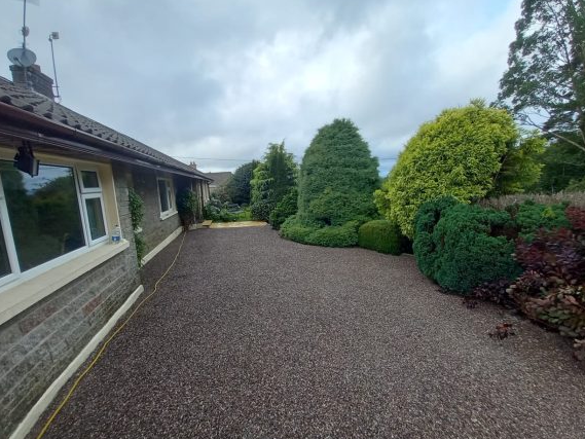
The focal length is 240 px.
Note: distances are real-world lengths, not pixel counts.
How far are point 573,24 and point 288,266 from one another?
20.3 m

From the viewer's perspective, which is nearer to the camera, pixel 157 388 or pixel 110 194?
pixel 157 388

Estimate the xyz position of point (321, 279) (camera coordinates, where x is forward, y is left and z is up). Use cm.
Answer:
(549, -65, -135)

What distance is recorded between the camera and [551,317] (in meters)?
3.04

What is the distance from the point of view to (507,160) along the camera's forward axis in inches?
213

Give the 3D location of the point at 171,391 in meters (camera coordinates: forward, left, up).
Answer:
(2.41, 1.23, -1.73)

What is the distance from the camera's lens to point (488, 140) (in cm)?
508

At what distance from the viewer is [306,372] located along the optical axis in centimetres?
264

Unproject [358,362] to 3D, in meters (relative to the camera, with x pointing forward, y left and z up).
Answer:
(2.80, -0.76, -1.65)

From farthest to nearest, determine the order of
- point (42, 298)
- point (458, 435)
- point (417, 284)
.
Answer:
point (417, 284) > point (42, 298) > point (458, 435)

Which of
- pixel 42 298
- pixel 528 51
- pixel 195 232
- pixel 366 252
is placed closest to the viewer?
pixel 42 298

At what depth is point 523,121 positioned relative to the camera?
15.5m

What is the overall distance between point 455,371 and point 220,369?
2567mm

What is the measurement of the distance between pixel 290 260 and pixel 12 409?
18.1ft

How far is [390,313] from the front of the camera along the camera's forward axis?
3.91 m

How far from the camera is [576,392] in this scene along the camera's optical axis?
2295 millimetres

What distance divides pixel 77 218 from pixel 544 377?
587 centimetres

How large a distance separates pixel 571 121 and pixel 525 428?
20.0 m

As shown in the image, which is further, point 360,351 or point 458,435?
point 360,351

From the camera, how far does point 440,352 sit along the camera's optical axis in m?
2.94

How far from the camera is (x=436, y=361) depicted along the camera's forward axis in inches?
109

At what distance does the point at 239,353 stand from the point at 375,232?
580cm

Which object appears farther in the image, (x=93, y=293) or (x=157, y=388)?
(x=93, y=293)
